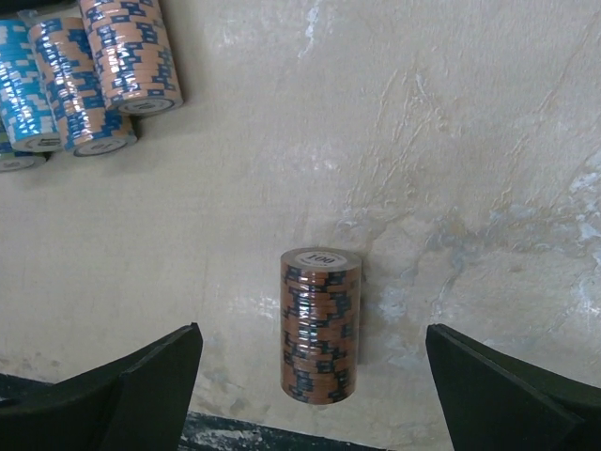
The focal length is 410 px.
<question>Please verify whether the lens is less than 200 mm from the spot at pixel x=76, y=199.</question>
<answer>No.</answer>
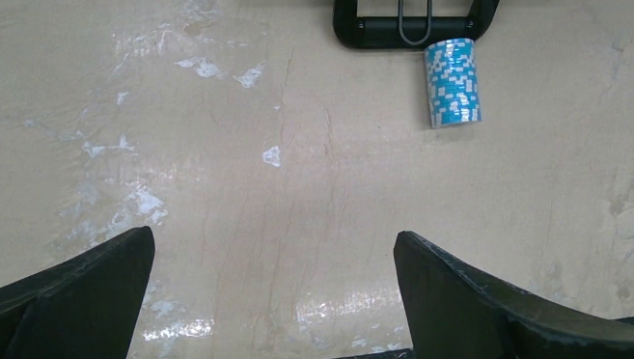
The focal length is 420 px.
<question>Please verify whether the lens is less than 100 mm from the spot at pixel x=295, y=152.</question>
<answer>No.</answer>
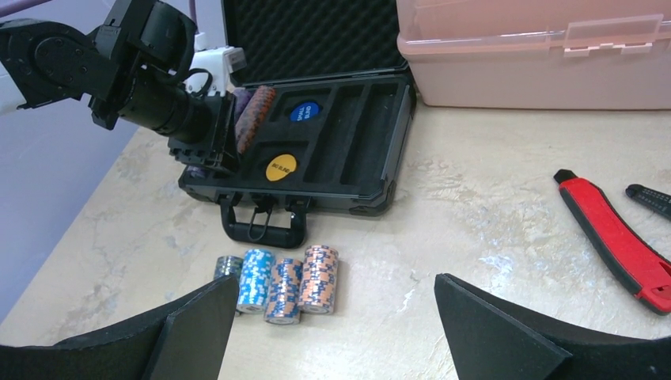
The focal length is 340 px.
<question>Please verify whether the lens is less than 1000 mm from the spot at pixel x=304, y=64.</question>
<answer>Yes.</answer>
